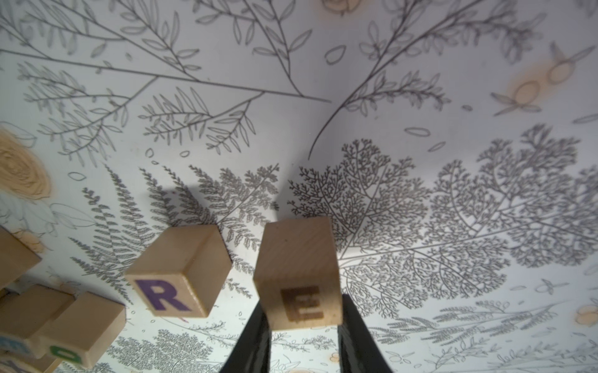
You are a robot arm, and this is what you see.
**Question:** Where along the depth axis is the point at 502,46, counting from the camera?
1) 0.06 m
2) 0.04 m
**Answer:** 1

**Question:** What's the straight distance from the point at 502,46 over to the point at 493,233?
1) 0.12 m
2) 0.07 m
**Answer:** 2

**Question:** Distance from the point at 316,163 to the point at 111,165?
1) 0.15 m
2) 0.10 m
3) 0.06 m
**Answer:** 2

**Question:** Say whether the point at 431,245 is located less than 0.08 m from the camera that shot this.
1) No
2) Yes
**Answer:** 1

